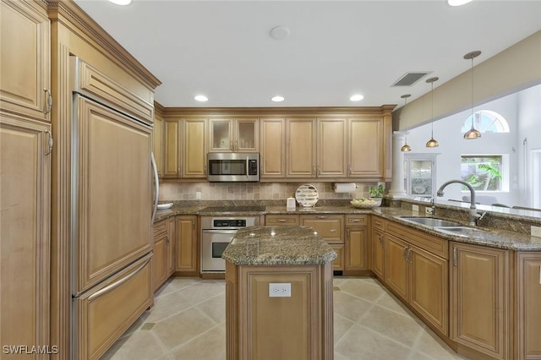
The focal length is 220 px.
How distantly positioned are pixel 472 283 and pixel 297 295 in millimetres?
1458

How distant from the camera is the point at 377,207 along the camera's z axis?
3531mm

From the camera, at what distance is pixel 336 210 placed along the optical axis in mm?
3275

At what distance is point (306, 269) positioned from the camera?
1.28 m

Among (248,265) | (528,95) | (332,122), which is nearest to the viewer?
(248,265)

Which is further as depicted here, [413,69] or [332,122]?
[332,122]

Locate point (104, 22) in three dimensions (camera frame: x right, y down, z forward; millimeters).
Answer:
(-1193, -1133, 1599)

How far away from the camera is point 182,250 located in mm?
3150

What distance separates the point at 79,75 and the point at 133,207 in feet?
3.54

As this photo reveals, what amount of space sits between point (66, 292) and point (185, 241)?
176 cm

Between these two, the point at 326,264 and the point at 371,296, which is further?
the point at 371,296

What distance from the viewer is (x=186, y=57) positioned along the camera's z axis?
2.07 meters

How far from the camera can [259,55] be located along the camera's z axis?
6.62 feet

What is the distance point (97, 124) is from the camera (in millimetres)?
1595

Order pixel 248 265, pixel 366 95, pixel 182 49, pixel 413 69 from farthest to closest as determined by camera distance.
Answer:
pixel 366 95 → pixel 413 69 → pixel 182 49 → pixel 248 265

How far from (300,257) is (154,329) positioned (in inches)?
70.8

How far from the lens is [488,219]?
7.00 feet

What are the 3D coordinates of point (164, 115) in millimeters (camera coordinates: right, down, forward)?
(-1695, -1033, 3555)

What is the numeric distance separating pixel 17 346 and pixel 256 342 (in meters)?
1.26

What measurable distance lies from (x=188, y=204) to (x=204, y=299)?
1.70 meters

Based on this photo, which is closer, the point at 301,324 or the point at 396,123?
the point at 301,324

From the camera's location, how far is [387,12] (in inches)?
59.4

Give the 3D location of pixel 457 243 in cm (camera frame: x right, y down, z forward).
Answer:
(149, 51, 177)
